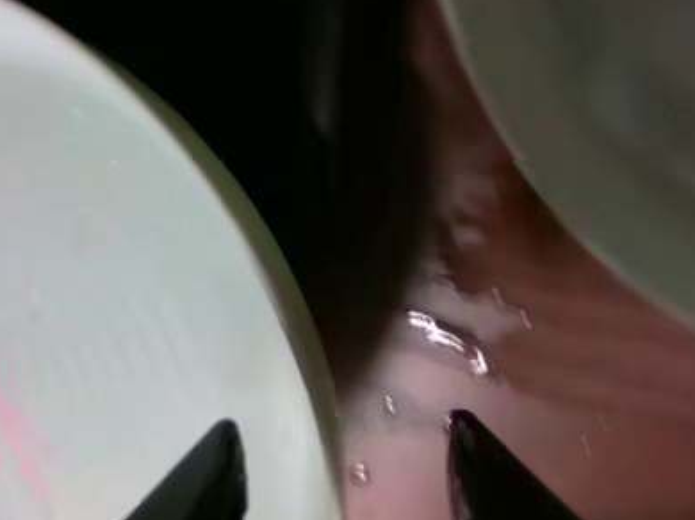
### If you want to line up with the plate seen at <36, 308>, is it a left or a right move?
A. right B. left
B

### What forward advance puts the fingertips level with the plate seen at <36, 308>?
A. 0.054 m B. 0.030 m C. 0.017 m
A

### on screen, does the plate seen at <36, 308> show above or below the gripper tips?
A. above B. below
A

